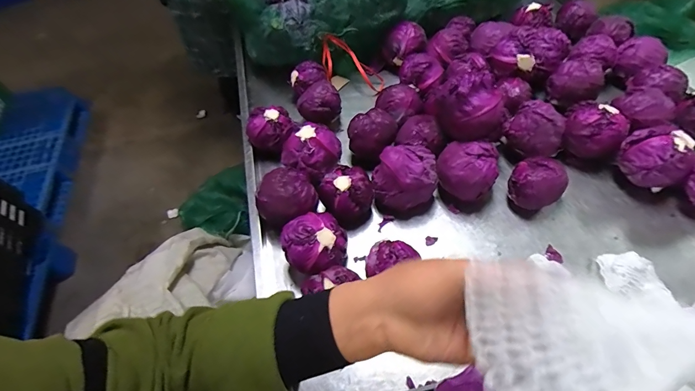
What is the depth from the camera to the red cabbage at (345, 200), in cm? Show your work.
Edges: (345, 165), (345, 229)
True span across the view ≈ 13.5 cm
Span in pixels = 229 − 165 = 64 px
Focal length ≈ 350 px
Depth = focal length × true span / span in pixels = 350 × 13.5 / 64 = 73.8 cm
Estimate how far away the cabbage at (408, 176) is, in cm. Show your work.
Edges: (404, 145), (404, 217)
True span across the view ≈ 15.2 cm
Span in pixels = 217 − 145 = 72 px
Depth = focal length × true span / span in pixels = 350 × 15.2 / 72 = 73.9 cm
